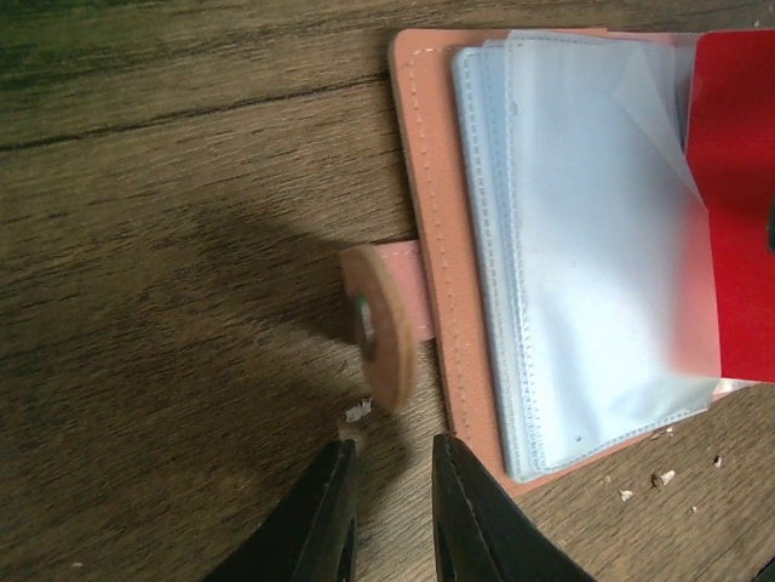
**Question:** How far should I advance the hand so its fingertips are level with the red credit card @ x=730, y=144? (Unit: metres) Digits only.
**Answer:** 0.050

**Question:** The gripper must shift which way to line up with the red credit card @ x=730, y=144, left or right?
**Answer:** right

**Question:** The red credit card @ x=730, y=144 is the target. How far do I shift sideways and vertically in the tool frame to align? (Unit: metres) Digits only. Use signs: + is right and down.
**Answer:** [0.084, -0.056]

